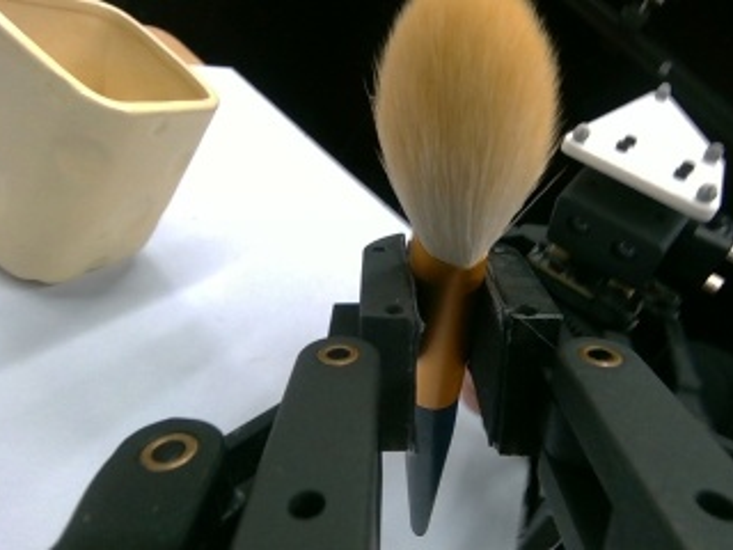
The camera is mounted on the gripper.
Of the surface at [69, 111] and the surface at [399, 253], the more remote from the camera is the surface at [69, 111].
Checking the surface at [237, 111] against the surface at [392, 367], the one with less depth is the surface at [392, 367].
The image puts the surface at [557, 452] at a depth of 0.077 m.
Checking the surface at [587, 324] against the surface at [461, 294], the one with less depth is the surface at [461, 294].
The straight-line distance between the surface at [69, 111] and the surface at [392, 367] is 0.180 m.
